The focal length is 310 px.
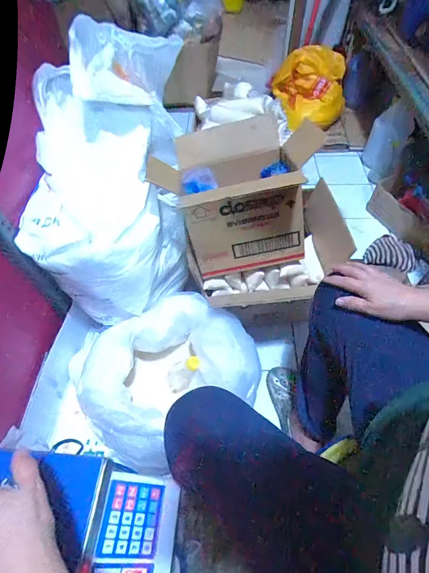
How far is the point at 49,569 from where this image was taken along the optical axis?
24.6cm

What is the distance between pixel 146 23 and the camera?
1.44 m

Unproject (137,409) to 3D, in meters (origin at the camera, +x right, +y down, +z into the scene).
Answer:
(-0.155, 0.249, 0.634)

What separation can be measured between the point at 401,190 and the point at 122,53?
94.2 cm

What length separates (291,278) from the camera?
2.613 ft

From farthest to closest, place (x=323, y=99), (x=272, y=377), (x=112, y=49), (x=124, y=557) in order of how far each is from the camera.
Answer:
(x=323, y=99)
(x=272, y=377)
(x=112, y=49)
(x=124, y=557)

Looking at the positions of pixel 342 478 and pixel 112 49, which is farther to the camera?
pixel 112 49

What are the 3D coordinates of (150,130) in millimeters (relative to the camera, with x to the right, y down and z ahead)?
(-160, -389, 784)

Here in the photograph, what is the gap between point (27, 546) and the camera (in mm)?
254

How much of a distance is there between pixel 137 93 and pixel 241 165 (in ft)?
0.98

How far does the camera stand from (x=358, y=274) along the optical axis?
1.743ft

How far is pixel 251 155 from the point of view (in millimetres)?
779

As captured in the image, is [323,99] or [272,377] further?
[323,99]

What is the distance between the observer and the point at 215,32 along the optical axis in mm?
1545

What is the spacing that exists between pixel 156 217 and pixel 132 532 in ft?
1.91

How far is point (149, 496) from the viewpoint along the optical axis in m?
0.42

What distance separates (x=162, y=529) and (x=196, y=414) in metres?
0.15

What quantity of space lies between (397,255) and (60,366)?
1.11 metres

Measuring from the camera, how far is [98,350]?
69.7cm

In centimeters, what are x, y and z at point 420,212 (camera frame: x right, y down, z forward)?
(66.6, -24.0, 101.4)

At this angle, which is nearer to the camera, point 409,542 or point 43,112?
point 409,542

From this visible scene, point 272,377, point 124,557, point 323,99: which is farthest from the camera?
point 323,99

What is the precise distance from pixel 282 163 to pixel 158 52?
16.97 inches
